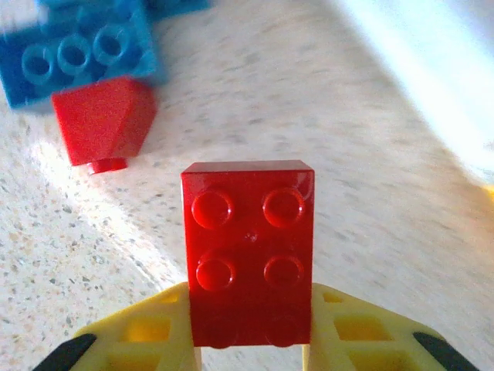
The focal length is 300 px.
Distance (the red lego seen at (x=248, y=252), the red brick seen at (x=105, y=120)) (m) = 0.084
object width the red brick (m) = 0.041
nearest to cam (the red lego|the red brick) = red lego
